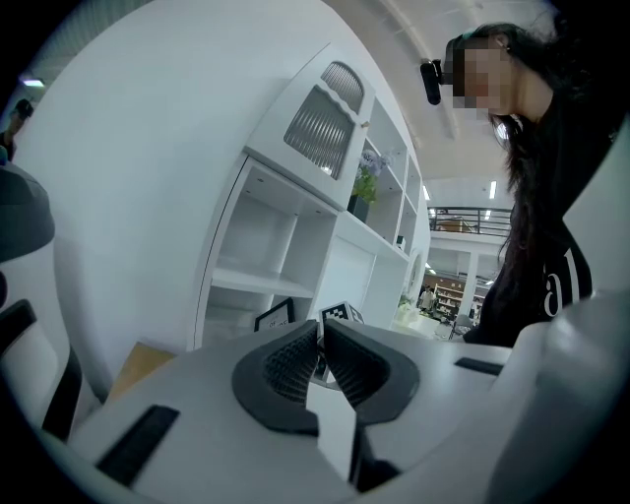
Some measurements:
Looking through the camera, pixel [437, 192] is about 169 inches away.
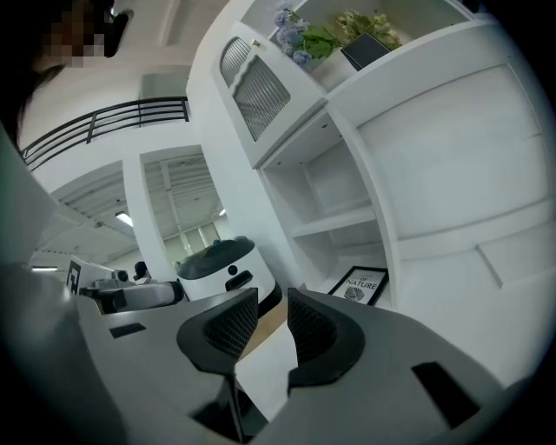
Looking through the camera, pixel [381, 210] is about 9 inches away.
